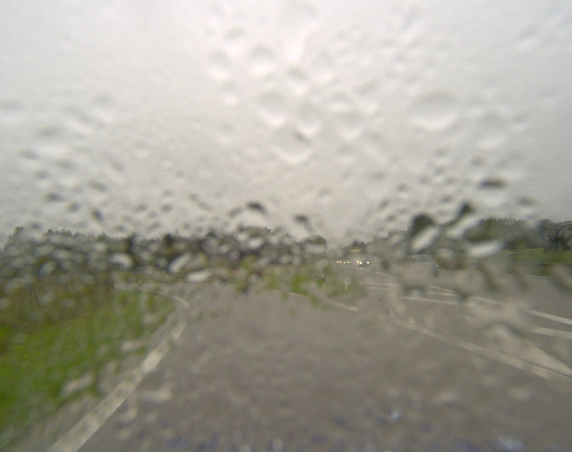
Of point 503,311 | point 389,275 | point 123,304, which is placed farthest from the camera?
point 389,275

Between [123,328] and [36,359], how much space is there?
114 inches

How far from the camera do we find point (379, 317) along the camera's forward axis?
10089 millimetres

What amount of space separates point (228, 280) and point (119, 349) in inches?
937

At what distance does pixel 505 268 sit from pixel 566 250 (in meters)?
4.34

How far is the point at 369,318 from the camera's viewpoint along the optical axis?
32.7 ft

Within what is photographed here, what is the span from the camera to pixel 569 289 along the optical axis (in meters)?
15.0

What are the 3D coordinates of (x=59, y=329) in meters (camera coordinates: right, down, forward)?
(-6.86, 3.10, 10.36)

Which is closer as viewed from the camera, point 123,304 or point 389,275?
point 123,304

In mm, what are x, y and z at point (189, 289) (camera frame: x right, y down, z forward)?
(-7459, 4883, 27296)

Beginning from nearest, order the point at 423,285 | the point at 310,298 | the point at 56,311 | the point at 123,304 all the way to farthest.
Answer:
1. the point at 56,311
2. the point at 310,298
3. the point at 123,304
4. the point at 423,285

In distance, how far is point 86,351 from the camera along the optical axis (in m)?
7.69

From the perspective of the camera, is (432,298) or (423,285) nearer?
(432,298)

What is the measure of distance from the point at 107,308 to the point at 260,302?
6718 mm

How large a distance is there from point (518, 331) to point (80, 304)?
555 inches

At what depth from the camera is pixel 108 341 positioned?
819 cm

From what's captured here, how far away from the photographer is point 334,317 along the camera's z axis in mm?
10510

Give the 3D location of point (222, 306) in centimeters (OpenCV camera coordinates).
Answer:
(-267, 332, 1458)

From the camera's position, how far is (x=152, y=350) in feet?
23.6

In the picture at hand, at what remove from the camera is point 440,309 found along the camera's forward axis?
11031 millimetres

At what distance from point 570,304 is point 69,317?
51.5ft

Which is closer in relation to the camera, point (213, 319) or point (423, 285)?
point (213, 319)

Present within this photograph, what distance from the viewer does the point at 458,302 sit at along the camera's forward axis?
12.4 metres
